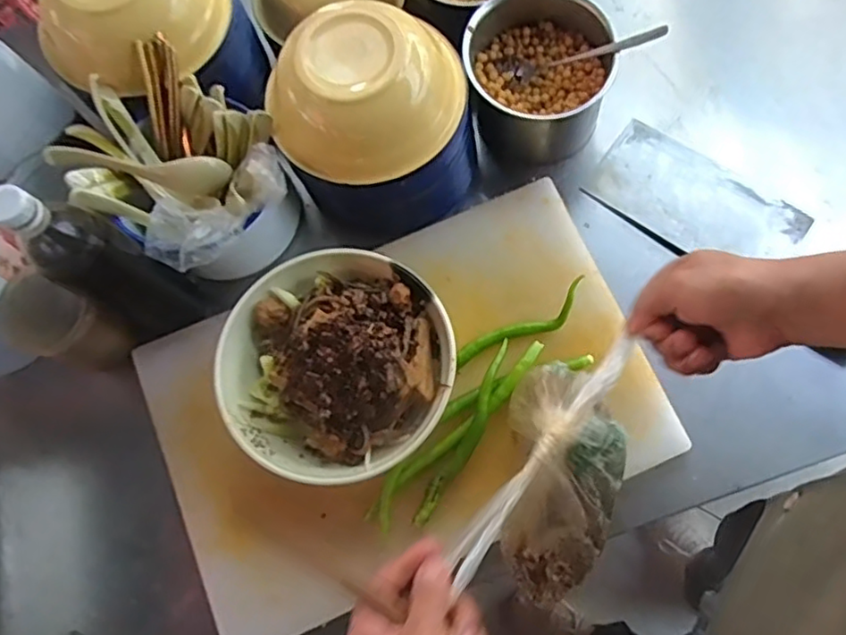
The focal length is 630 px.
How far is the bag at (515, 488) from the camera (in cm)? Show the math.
Endpoints: (628, 334), (452, 574)
Actual size ≈ 23.1 cm
Size in the image = √((628 − 452)² + (574 − 334)²) = 298 px
Distance from the camera = focal length × actual size / size in the image = 630 × 23.1 / 298 = 48.8 cm
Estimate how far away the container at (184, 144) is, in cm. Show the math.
Endpoints: (88, 76), (297, 229)
Actual size ≈ 26.3 cm
Size in the image = √((297 − 88)² + (229 − 76)²) = 259 px
Distance from the camera = focal length × actual size / size in the image = 630 × 26.3 / 259 = 64.0 cm
